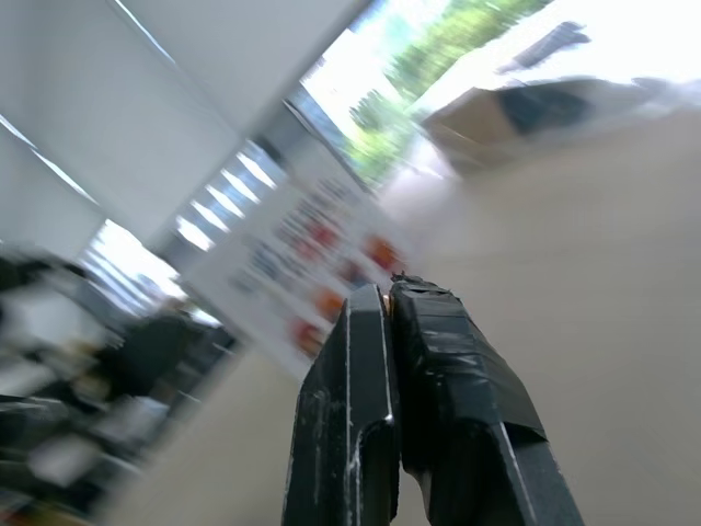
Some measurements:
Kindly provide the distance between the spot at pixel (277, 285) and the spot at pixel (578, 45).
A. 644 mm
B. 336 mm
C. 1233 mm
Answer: B
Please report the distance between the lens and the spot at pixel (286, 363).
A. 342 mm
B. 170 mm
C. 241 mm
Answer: A
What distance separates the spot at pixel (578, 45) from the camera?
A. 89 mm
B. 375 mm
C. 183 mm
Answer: B
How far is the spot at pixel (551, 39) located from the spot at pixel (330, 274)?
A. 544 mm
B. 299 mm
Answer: B
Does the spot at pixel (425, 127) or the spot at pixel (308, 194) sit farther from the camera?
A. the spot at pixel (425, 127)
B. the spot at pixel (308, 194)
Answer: A
